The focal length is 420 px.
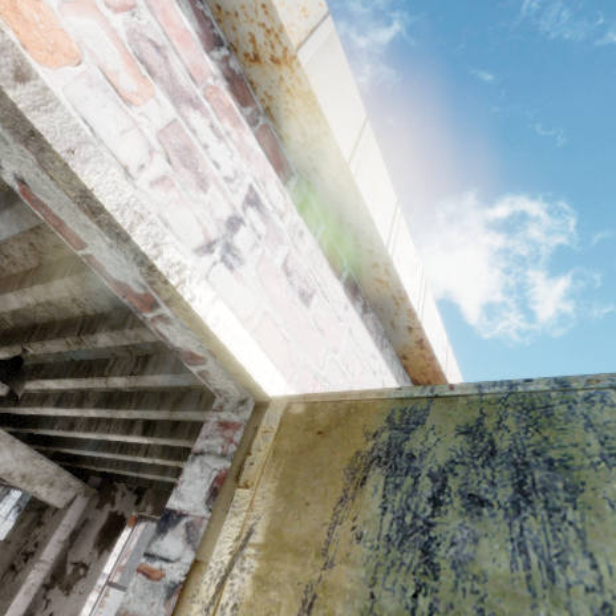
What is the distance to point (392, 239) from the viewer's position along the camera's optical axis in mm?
2378

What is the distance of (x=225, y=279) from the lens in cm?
150

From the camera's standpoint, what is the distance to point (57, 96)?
1.01 metres

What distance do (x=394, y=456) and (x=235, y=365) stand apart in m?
0.63

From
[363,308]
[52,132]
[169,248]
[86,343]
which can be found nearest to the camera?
[52,132]

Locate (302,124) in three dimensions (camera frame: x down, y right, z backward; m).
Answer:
(-0.84, -0.03, -1.86)

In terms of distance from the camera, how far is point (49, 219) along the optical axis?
1239 mm

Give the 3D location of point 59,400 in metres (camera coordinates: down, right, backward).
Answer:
(1.03, -2.82, -4.74)

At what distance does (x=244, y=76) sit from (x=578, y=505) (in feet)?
5.95

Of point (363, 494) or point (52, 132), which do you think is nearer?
point (52, 132)

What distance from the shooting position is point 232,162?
161 centimetres

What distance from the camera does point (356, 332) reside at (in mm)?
2414

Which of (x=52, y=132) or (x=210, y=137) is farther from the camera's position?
(x=210, y=137)

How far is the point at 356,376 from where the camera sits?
7.69 ft

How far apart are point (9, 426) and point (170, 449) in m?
2.89

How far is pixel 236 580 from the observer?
120cm

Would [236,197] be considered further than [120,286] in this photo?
Yes

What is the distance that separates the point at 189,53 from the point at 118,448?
5147 mm

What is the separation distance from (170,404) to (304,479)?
2.82 meters

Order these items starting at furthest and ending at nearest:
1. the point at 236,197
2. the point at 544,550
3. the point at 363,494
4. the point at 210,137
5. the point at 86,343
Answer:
1. the point at 86,343
2. the point at 236,197
3. the point at 210,137
4. the point at 363,494
5. the point at 544,550

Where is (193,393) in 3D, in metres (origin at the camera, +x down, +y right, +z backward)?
(0.73, -1.01, -3.72)

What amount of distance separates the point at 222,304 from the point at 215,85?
858mm

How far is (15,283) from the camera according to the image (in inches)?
118
